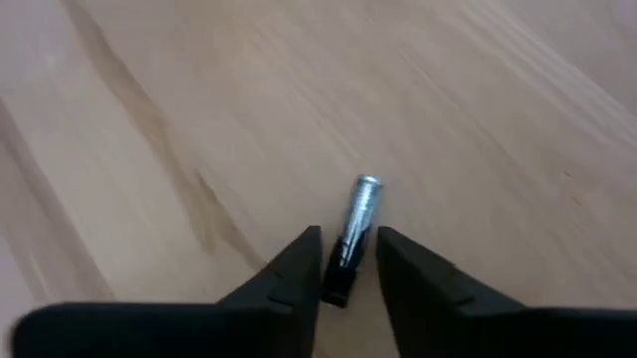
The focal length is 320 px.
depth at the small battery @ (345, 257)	107 mm
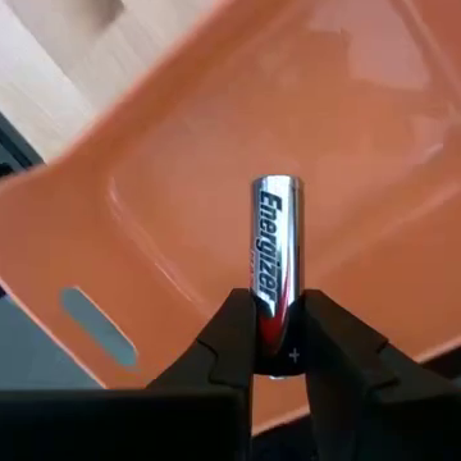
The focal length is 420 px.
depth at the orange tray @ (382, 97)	185 mm
